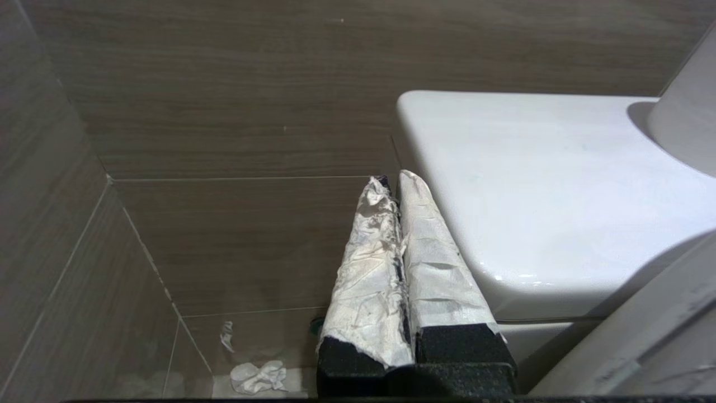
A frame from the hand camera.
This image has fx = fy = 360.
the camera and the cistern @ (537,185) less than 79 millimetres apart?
no
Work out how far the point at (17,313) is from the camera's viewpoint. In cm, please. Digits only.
28.1
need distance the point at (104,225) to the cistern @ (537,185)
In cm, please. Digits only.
43.3
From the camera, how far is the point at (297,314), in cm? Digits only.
68.9
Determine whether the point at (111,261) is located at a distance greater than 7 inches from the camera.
yes
